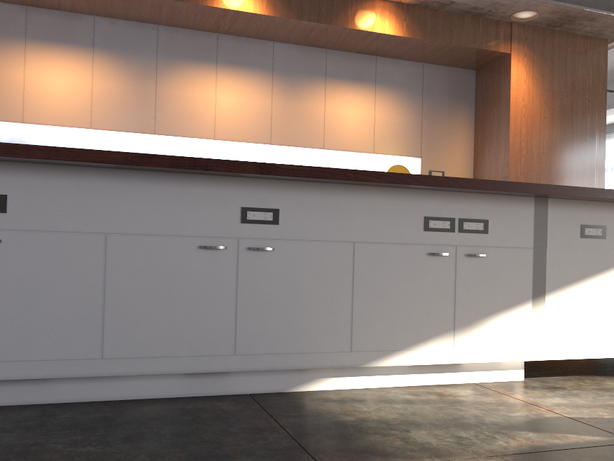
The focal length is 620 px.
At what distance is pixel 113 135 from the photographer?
5.21 metres

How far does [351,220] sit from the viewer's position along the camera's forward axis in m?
2.72

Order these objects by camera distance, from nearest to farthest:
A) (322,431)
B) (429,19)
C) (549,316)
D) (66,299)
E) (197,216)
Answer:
(322,431), (66,299), (197,216), (549,316), (429,19)

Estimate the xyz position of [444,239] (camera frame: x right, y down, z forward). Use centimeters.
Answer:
(64, 4, 287)

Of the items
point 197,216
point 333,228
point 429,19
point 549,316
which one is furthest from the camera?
point 429,19

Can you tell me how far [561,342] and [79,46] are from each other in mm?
4093

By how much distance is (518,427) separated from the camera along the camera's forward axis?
7.15 ft

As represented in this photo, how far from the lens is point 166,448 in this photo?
6.11ft

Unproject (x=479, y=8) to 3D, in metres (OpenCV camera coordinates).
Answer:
(1.46, -1.87, 5.26)

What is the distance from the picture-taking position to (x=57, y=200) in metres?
2.36

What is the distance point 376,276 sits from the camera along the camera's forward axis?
9.04ft

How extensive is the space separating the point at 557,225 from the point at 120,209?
208 centimetres

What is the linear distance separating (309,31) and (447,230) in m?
2.88

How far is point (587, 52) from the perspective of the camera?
18.9 feet

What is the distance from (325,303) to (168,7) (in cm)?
309

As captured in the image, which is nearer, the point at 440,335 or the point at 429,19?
the point at 440,335

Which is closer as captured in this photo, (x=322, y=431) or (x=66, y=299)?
(x=322, y=431)

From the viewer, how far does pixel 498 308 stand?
2.95 m

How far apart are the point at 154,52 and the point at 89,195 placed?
119 inches

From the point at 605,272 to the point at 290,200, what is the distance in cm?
172

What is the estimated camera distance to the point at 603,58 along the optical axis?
5.84m

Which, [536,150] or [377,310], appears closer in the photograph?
[377,310]

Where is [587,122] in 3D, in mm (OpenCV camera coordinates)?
(2616, -1001, 5757)
